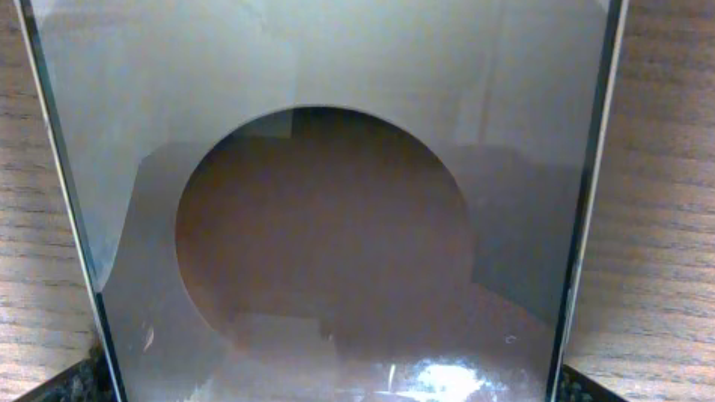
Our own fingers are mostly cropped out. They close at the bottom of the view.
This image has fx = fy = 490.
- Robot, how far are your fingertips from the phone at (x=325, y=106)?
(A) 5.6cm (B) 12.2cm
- A
